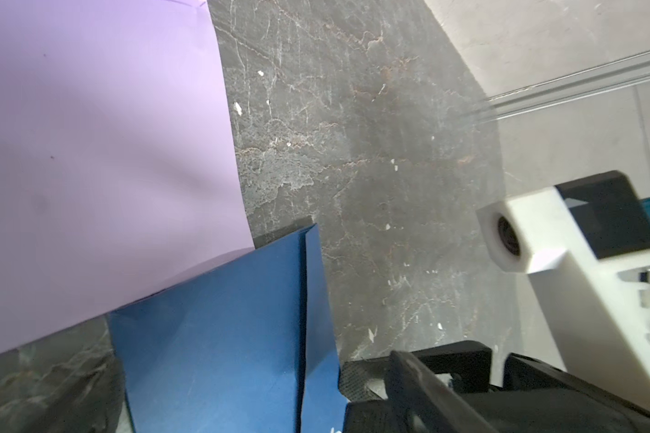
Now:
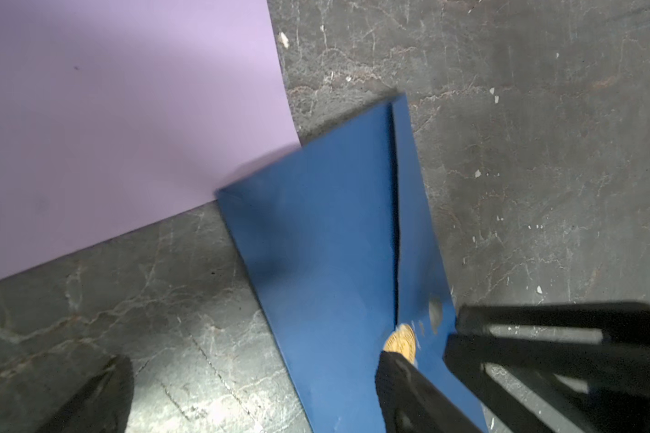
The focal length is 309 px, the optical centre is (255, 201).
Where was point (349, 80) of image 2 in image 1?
[289, 146]
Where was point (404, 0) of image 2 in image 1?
[327, 87]
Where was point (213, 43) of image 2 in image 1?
[180, 106]
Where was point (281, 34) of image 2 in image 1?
[236, 103]
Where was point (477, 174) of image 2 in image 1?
[387, 227]
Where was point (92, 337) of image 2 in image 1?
[42, 394]
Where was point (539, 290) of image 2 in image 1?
[439, 326]
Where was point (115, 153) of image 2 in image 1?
[84, 198]
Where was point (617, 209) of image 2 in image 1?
[484, 257]
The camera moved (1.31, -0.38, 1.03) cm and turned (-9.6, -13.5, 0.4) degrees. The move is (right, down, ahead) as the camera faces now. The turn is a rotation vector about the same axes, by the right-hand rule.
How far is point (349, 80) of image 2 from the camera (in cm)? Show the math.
Match in image 1: (289, 146)
Lens distortion: small, but non-square pixels can throw off triangulation
Estimated depth ≈ 14.0 cm
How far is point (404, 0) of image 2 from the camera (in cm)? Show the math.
Match in image 1: (327, 87)
Lens distortion: small, but non-square pixels can throw off triangulation
Estimated depth ≈ 15.7 cm
